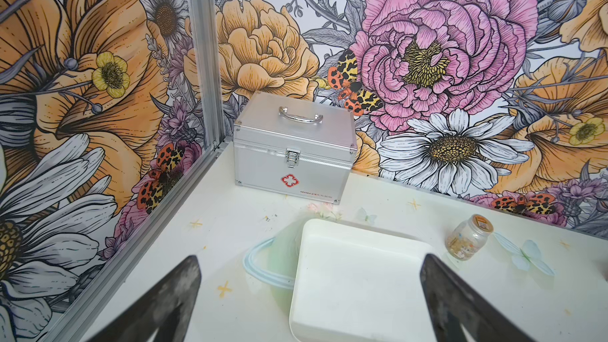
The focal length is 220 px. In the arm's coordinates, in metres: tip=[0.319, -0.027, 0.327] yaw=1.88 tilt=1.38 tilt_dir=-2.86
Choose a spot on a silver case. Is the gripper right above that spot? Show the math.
Silver case: at (270, 136)
Spot straight below the gripper: below the image
Gap right in the image ≈ -0.061 m
Gap up in the image ≈ 0.316 m
Image right, in the arm's axes = (cos(yaw), sin(yaw)) = (cos(1.88), sin(1.88)) = (-0.304, 0.953)
Image up, in the arm's axes = (-sin(yaw), cos(yaw)) = (-0.953, -0.304)
Move = gap right * image right + gap up * image up = -0.061 * (-0.304, 0.953) + 0.316 * (-0.953, -0.304) = (-0.283, -0.154) m
Target = tip + move = (0.319, -0.027) + (-0.283, -0.154) = (0.036, -0.181) m
Distance to move = sqrt((-0.283)^2 + (-0.154)^2) = 0.322 m
Lined up (within 0.02 m)? 0.322 >= 0.02, so no
